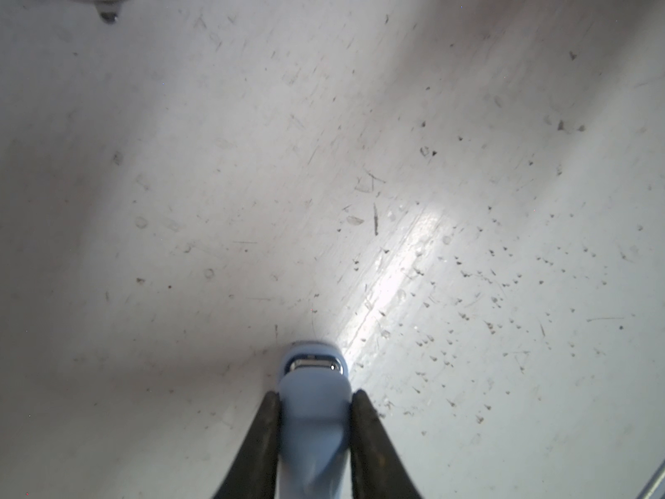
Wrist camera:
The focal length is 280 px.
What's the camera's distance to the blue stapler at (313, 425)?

about 7.9 cm

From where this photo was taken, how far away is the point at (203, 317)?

about 10.6 cm

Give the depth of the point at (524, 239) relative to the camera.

about 12.7 cm

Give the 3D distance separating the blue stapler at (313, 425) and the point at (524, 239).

about 11.2 cm

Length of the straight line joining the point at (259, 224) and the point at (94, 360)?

about 7.9 cm

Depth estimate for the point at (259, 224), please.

about 10.5 cm

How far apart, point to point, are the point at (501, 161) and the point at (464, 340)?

about 7.3 cm

